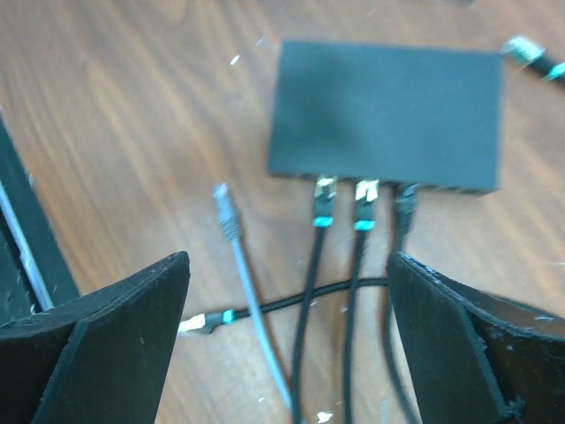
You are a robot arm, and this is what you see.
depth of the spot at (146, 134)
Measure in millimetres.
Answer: 280mm
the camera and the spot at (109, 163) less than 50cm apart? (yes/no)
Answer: Yes
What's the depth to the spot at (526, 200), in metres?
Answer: 0.253m
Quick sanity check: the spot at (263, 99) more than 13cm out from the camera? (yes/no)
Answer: Yes
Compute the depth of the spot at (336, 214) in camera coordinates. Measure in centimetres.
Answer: 26.1cm
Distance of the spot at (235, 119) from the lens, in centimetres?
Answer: 27.6cm
